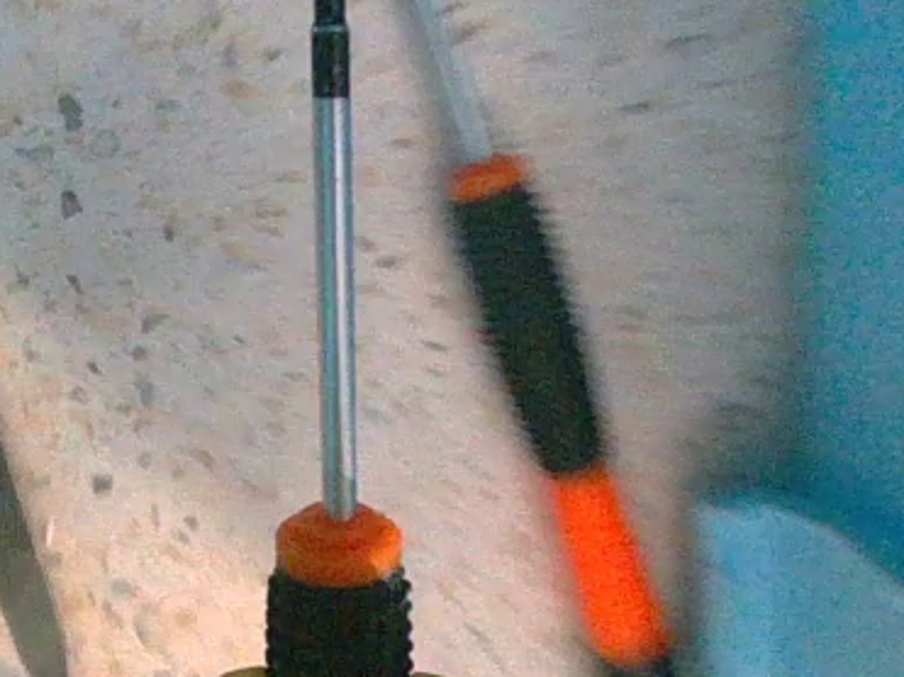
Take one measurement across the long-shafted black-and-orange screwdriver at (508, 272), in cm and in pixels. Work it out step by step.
Real size ≈ 1.2 cm
Edges: (470, 284), (554, 259)
Size in the image = sqrt((554 - 470)^2 + (284 - 259)^2) = 88 px
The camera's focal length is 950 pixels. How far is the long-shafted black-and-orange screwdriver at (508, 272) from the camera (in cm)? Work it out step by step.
Distance from the camera = focal length * real size / size in the image = 950 * 1.2 / 88 = 13.0 cm
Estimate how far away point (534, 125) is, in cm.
13.4
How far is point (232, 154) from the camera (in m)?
0.13
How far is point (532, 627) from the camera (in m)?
0.15
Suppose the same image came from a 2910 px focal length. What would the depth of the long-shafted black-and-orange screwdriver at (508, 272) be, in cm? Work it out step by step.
Distance from the camera = focal length * real size / size in the image = 2910 * 1.2 / 88 = 39.7 cm
